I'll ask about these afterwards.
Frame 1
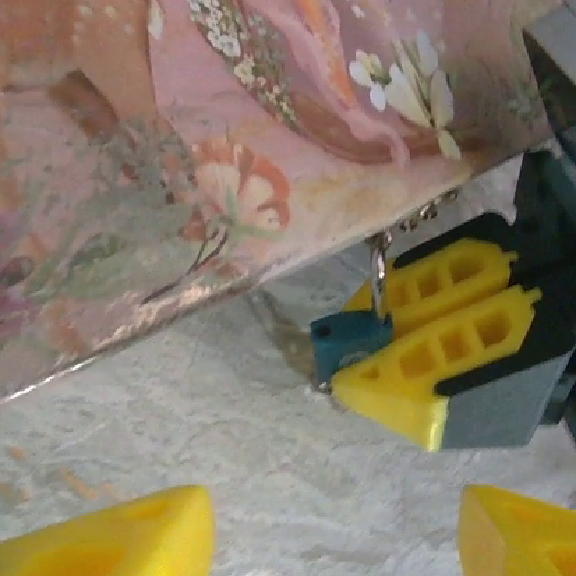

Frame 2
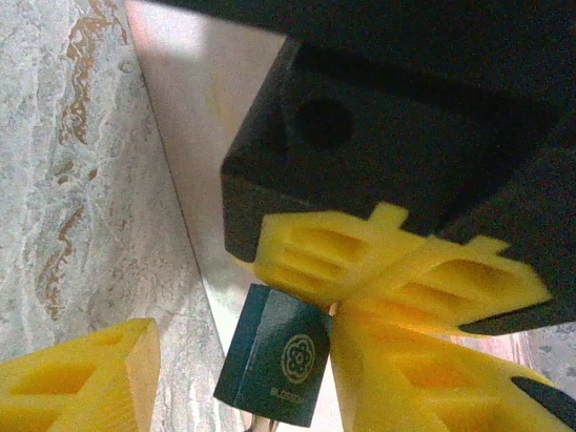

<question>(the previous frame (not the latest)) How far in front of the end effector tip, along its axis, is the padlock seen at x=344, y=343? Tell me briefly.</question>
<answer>2.9 inches.</answer>
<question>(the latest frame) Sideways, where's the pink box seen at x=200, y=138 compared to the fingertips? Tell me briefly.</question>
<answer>0.7 inches left, roughly.</answer>
